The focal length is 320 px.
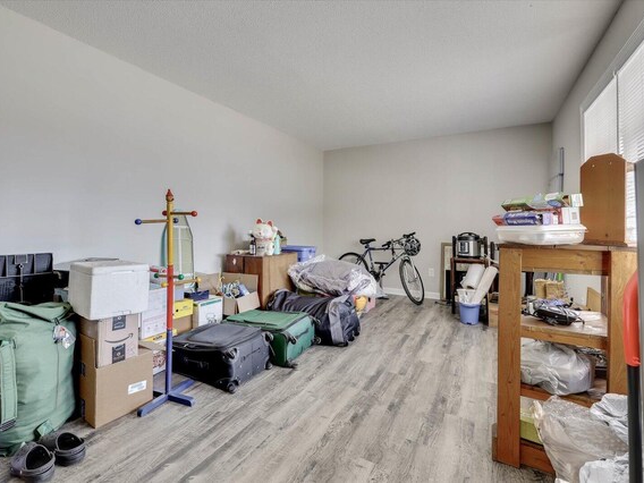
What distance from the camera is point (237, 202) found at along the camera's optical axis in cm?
391

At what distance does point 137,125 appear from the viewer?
281 cm

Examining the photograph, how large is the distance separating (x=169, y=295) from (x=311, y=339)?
1415 mm

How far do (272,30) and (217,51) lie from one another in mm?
557

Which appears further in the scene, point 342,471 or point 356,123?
point 356,123

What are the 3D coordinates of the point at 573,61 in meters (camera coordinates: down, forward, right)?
(-1.49, 2.71, 2.07)

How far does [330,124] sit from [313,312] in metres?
2.56

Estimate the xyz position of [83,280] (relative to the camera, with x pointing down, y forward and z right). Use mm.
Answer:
(214, 1739, -1308)

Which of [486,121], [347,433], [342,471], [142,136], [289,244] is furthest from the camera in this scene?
[289,244]

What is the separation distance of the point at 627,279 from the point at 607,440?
2.01ft

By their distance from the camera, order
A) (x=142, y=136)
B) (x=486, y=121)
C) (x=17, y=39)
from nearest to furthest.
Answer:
(x=17, y=39) < (x=142, y=136) < (x=486, y=121)

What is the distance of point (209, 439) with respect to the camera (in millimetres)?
1674

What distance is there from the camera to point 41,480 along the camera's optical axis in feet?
4.46

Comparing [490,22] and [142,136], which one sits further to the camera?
[142,136]

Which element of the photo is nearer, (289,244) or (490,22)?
(490,22)

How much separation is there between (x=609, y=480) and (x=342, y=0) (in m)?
2.43

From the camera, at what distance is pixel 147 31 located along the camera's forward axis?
2.25 meters

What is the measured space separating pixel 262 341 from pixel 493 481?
1.62 meters

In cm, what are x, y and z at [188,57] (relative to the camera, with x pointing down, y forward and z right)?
(-150, 260, -108)

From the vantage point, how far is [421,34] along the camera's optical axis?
230 centimetres

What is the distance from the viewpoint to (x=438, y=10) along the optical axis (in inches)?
80.8

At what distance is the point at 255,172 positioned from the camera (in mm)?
4201

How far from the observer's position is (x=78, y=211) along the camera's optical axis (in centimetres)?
240
